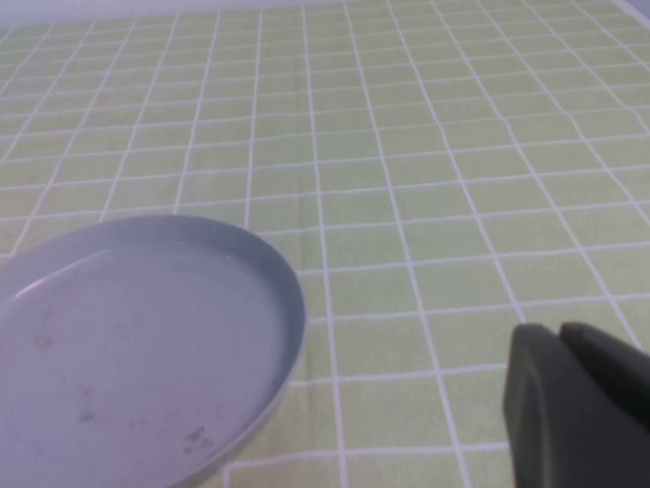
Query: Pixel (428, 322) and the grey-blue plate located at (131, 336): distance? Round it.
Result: 16 cm.
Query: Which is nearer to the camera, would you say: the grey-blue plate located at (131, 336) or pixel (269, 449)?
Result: Pixel (269, 449).
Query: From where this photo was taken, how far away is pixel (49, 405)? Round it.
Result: 30 cm.
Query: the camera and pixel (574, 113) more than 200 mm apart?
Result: Yes.
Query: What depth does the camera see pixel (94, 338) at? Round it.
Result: 33 cm.
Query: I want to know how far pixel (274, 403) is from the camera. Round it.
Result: 27 cm.
